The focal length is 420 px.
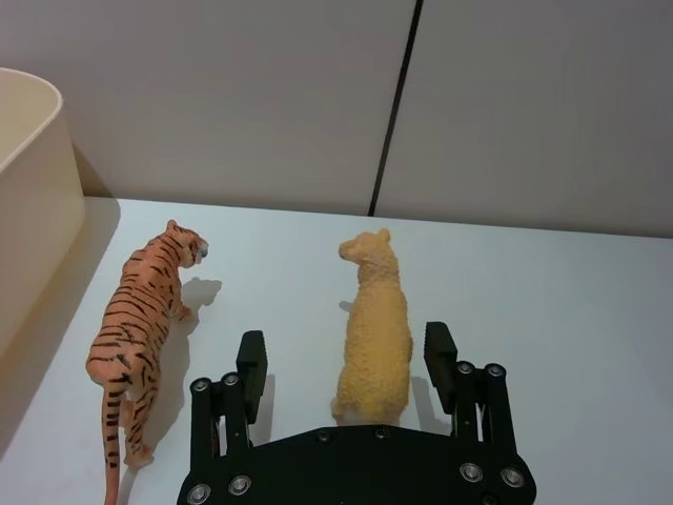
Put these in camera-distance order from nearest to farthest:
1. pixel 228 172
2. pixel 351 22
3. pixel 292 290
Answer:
pixel 351 22, pixel 292 290, pixel 228 172

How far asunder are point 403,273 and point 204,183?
0.476 ft

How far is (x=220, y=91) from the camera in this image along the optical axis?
23.5 centimetres

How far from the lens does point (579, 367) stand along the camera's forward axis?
0.228 metres

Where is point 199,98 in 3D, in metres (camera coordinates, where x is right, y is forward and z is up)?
(-0.077, 0.238, 0.089)

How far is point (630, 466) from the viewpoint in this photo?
0.191 metres

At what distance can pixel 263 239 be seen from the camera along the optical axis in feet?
0.878

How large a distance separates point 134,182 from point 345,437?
0.769 ft

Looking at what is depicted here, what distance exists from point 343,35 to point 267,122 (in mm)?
66

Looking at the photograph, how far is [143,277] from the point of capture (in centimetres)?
17.1

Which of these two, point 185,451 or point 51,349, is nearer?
point 185,451

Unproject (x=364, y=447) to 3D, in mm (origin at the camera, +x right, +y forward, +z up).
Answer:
(8, 110, -52)

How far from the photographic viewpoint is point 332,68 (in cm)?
22.8

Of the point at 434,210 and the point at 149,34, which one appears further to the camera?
the point at 434,210

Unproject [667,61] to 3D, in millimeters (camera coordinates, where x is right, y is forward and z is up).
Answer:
(185, 228, 106)

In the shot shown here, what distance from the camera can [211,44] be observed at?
0.713 feet

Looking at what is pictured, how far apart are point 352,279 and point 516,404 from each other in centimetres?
11.1

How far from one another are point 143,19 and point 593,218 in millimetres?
323

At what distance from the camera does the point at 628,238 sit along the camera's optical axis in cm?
31.9

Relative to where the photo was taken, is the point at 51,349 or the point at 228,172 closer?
the point at 51,349

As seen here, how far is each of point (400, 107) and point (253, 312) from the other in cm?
14.6

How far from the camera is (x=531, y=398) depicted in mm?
211

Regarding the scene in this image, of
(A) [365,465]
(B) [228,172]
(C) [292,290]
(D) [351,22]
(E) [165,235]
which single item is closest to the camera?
(A) [365,465]
